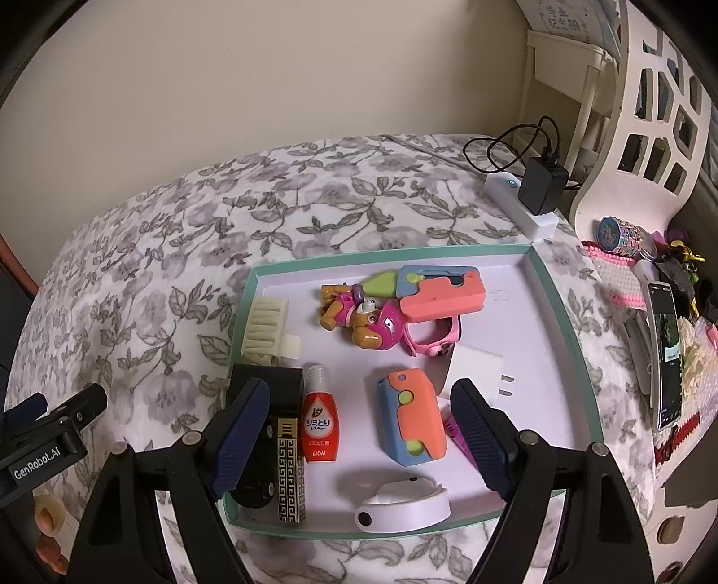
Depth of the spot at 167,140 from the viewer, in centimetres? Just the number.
41.5
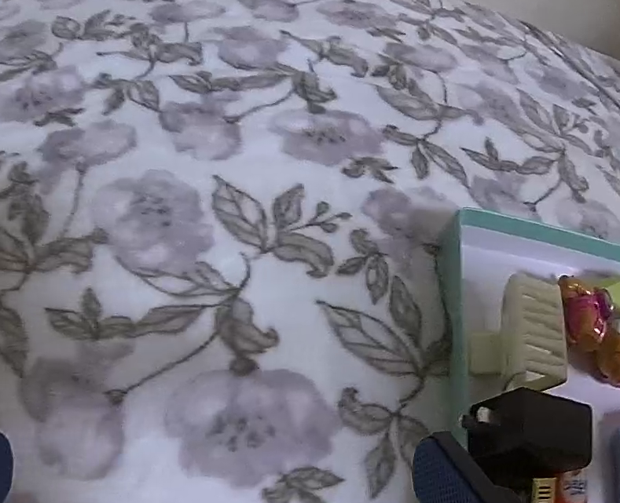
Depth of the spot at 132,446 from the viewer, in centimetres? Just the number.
19.0
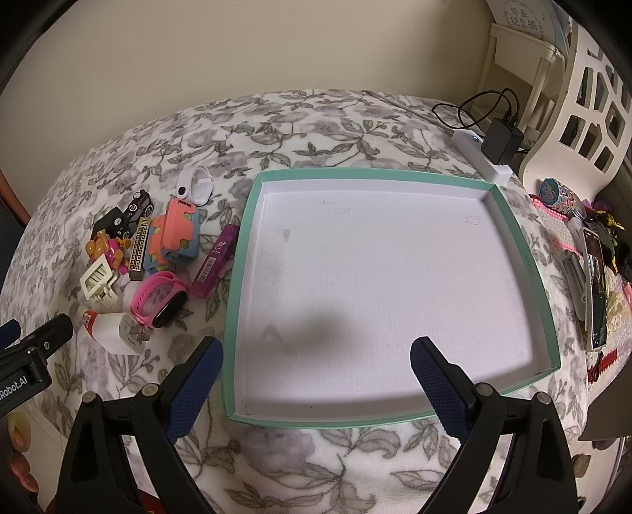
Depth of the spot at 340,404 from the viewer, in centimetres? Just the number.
15.7
